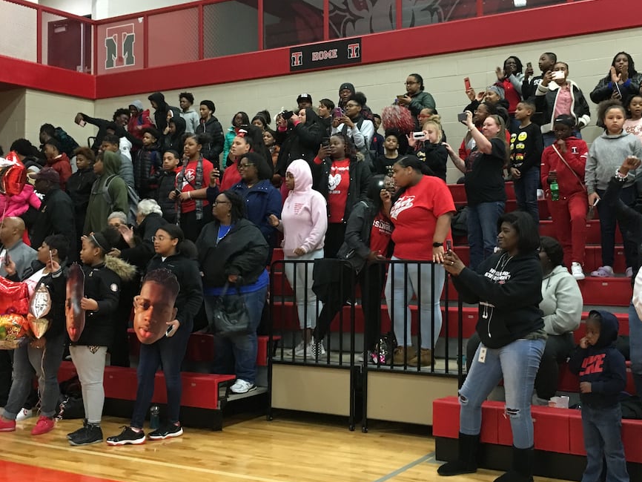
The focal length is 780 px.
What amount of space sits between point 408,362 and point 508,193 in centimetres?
344

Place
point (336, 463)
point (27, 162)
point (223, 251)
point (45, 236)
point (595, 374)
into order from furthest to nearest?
point (27, 162)
point (45, 236)
point (223, 251)
point (336, 463)
point (595, 374)

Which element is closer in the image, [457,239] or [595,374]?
[595,374]

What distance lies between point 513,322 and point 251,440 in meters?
2.40

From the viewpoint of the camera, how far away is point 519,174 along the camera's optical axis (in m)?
7.17

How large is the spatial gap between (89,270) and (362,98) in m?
3.90

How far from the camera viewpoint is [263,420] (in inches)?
268

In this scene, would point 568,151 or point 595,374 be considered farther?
point 568,151

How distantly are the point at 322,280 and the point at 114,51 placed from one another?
9166mm

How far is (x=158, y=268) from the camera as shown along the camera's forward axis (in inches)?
240

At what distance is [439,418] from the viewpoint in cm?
530

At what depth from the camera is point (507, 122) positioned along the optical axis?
8.40m

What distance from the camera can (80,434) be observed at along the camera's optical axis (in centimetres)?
609

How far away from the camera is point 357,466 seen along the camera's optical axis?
5283 millimetres

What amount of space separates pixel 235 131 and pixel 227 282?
4.21m

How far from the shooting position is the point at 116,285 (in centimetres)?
622

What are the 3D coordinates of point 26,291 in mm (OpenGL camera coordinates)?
(-2379, -404, -6435)

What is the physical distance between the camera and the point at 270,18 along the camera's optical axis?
1233 cm

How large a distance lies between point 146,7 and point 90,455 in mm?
12558

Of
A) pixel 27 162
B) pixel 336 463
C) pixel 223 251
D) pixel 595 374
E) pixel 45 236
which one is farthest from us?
pixel 27 162

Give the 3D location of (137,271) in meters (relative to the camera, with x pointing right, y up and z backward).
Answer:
(-1.58, -0.26, -6.83)

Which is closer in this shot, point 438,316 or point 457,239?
point 438,316

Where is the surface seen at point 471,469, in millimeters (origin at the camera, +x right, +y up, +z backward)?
(965, -1458, -5060)
